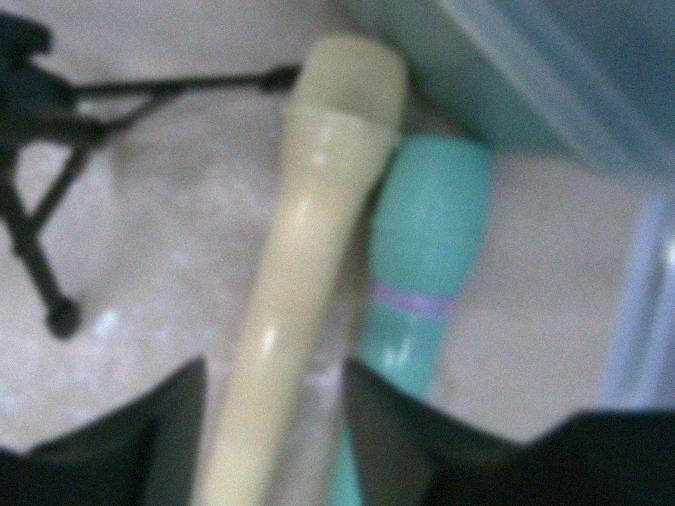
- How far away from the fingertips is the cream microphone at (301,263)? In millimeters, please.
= 54
